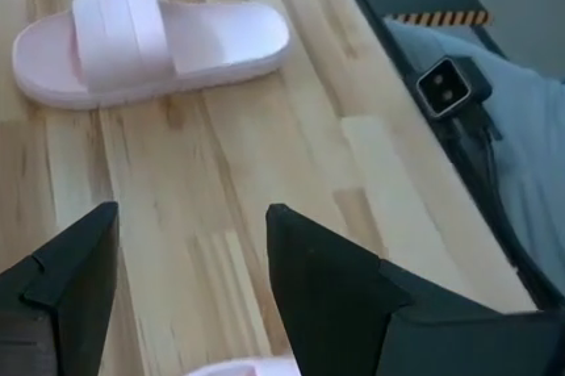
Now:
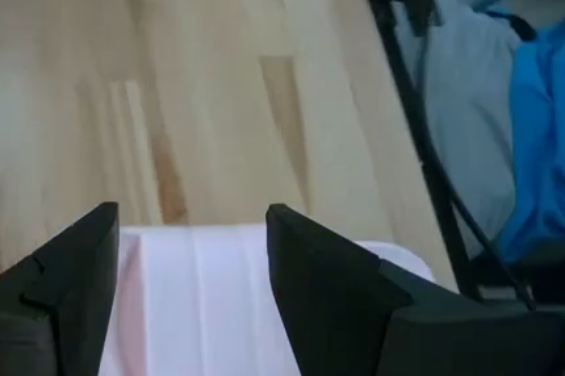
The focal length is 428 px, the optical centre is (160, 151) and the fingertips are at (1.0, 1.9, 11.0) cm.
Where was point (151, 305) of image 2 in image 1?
out of view
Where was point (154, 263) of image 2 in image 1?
out of view
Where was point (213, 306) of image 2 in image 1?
out of view
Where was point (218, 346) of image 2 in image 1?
out of view
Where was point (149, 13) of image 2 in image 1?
[235, 172]
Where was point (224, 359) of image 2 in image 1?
out of view
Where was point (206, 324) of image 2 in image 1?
out of view
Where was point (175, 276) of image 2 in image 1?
out of view
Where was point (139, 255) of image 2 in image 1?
out of view
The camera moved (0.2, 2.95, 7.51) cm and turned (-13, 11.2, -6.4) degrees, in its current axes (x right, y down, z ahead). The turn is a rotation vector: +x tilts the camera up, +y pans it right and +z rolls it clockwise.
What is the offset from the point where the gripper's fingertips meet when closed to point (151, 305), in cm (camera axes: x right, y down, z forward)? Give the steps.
Same point in image 1: out of view, so can't triangulate
Depth ≈ 19.2 cm
Right of the camera = (x − centre x) × depth ÷ focal length = (151 − 160) × 19.2 ÷ 428 = -0.4 cm
Down from the camera = (y − centre y) × depth ÷ focal length = (305 − 151) × 19.2 ÷ 428 = 6.9 cm
Offset = (right, down, depth) − fingertips = (-0.4, 6.9, 19.2) − (1.0, 1.9, 11.0) = (-1.4, 5.0, 8.2) cm
Between the fingers? no
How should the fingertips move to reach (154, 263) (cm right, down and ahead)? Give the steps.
Same point in image 1: out of view, so can't triangulate
Depth ≈ 19.8 cm
Right of the camera = (x − centre x) × depth ÷ focal length = (154 − 160) × 19.8 ÷ 428 = -0.3 cm
Down from the camera = (y − centre y) × depth ÷ focal length = (263 − 151) × 19.8 ÷ 428 = 5.2 cm
Offset = (right, down, depth) − fingertips = (-0.3, 5.2, 19.8) − (1.0, 1.9, 11.0) = (-1.3, 3.3, 8.8) cm
Between the fingers? no
